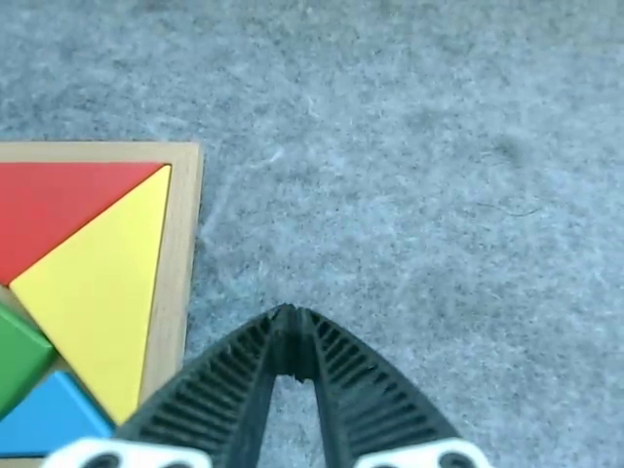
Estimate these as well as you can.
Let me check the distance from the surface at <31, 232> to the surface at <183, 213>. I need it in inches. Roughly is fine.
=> Around 2 in, point to point.
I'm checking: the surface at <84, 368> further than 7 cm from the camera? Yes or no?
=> Yes.
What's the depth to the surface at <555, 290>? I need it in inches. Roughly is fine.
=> Depth: 6 in.
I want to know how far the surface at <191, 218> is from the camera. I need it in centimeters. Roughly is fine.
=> I'd estimate 16 cm.
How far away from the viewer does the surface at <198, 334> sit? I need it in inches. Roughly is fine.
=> I'd say 6 in.
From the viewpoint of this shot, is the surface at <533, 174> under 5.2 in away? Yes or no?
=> No.
